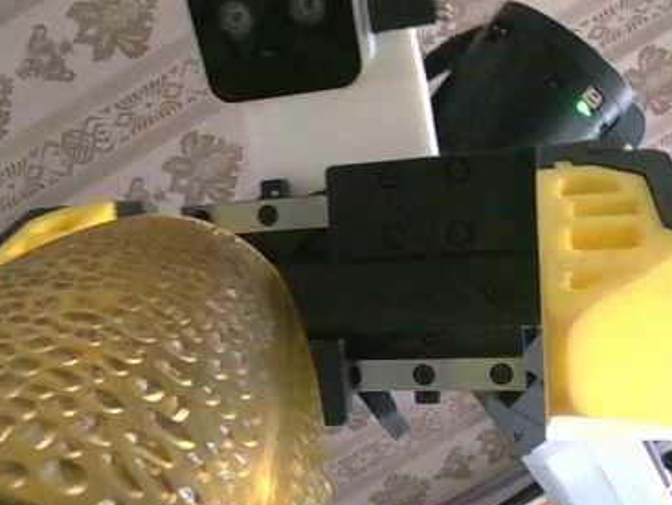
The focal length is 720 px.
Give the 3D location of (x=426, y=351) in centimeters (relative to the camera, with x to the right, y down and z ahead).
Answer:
(2.4, 2.7, 19.3)

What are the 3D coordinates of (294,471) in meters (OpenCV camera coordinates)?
(-0.005, 0.026, 0.083)

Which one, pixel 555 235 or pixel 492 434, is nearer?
pixel 555 235

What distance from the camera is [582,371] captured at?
0.10 metres

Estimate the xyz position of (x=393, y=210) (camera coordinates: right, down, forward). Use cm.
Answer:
(1.4, -1.0, 17.6)

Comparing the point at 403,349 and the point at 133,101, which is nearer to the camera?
the point at 403,349

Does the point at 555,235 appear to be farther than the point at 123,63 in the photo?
No

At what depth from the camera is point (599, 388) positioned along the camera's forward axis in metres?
0.10

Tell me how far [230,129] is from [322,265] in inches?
17.82

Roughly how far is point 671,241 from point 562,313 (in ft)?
0.08

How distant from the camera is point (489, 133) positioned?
0.788 ft

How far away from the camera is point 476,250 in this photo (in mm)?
173

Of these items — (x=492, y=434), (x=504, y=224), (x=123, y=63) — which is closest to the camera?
(x=504, y=224)

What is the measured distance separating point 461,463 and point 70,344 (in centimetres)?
76.9

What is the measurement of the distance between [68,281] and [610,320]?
0.249 feet

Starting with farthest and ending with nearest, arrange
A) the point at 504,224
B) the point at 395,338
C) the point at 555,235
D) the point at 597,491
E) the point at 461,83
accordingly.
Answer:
the point at 597,491 > the point at 461,83 > the point at 395,338 > the point at 504,224 > the point at 555,235

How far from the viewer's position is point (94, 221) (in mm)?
166

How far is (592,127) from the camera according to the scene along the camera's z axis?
24.5 cm

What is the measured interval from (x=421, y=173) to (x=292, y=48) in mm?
44

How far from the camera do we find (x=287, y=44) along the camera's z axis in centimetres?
17.7

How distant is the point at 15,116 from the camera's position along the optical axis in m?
0.57

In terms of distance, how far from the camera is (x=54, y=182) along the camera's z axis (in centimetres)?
59.2
